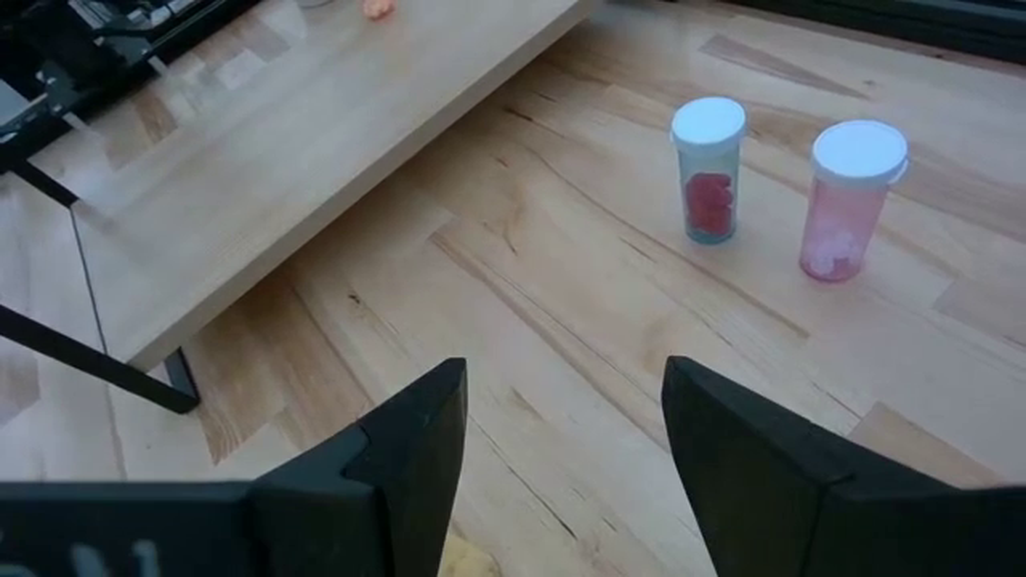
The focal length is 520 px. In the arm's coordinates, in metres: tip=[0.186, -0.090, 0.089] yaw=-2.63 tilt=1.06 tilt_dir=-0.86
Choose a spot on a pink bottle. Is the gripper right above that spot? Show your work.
Pink bottle: at (850, 201)
Going straight down, the gripper lands at: (645, 512)
Offset right in the image: about 0.088 m
Offset up in the image: about 0.079 m
Image right, in the arm's axes = (cos(yaw), sin(yaw)) = (cos(-2.63), sin(-2.63)) = (-0.872, -0.490)
Image up, in the arm's axes = (-sin(yaw), cos(yaw)) = (0.490, -0.872)
Move = offset right * image right + offset up * image up = 0.088 * (-0.872, -0.490) + 0.079 * (0.490, -0.872) = (-0.038, -0.112) m
New position = tip + move = (0.186, -0.090) + (-0.038, -0.112) = (0.148, -0.202) m
Length of the move = sqrt((-0.038)^2 + (-0.112)^2) = 0.118 m
Lined up (within 0.02 m)? 0.118 >= 0.02, so no
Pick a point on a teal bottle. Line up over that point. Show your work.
Teal bottle: at (710, 169)
Going straight down, the gripper lands at: (645, 512)
Offset right in the image: about 0.049 m
Offset up in the image: about 0.109 m
Image right, in the arm's axes = (cos(yaw), sin(yaw)) = (cos(-2.63), sin(-2.63)) = (-0.872, -0.490)
Image up, in the arm's axes = (-sin(yaw), cos(yaw)) = (0.490, -0.872)
Move = offset right * image right + offset up * image up = 0.049 * (-0.872, -0.490) + 0.109 * (0.490, -0.872) = (0.011, -0.119) m
New position = tip + move = (0.186, -0.090) + (0.011, -0.119) = (0.197, -0.209) m
Length of the move = sqrt(0.011^2 + (-0.119)^2) = 0.120 m
Lined up already (within 0.02 m)? 0.120 >= 0.02, so no
